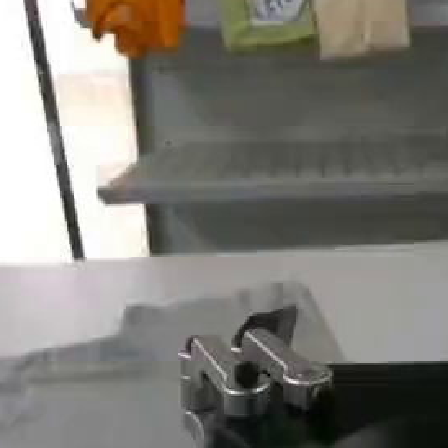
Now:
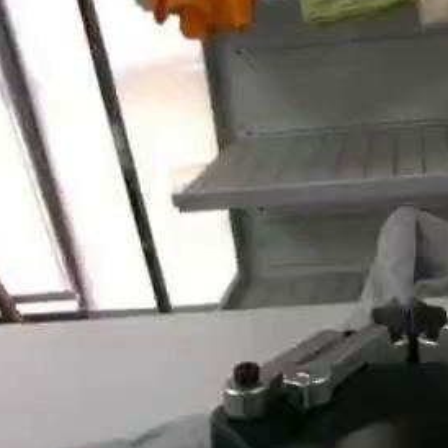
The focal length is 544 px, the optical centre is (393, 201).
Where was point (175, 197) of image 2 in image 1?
[100, 191]
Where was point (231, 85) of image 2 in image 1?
[153, 97]
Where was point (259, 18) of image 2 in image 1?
[184, 42]
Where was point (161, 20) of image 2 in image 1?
[98, 37]
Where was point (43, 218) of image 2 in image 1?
out of view
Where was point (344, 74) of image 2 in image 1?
[257, 93]
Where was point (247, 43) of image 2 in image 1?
[172, 61]
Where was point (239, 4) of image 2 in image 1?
[169, 29]
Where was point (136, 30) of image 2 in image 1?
[61, 39]
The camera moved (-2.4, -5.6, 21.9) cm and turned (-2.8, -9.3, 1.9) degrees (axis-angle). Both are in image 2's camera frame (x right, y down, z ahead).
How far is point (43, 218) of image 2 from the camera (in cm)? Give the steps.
Match in image 1: out of view, so can't triangulate
Depth ≈ 175.4 cm
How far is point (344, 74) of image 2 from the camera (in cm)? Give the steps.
Match in image 1: (257, 93)
Lens distortion: small
With the camera's turn undone = (257, 93) rotated by (2.8, 9.3, -1.9) degrees = (343, 71)
Shift in y = 71 - 74 = -3 px, too small to triangulate
Depth ≈ 130.9 cm
